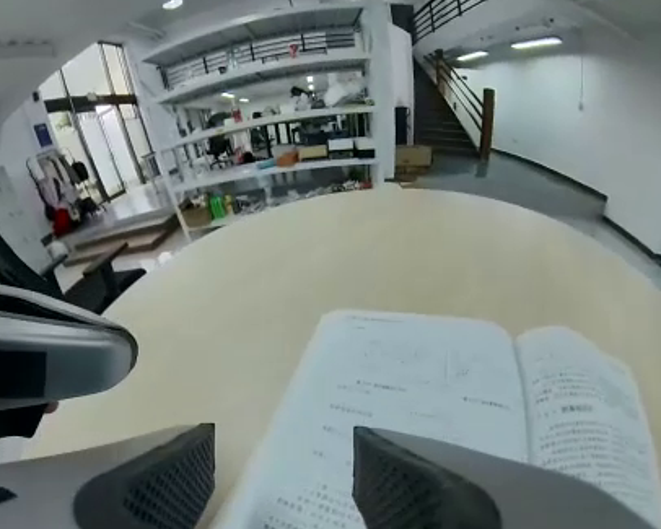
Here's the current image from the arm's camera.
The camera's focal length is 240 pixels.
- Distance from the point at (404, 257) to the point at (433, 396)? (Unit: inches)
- 8.2 inches.
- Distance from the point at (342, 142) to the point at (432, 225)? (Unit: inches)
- 73.7 inches.
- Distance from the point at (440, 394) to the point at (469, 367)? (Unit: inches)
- 1.7 inches.
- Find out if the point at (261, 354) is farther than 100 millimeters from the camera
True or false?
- True.
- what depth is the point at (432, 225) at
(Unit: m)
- 0.447 meters.
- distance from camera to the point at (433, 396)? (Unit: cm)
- 17.0 centimeters.
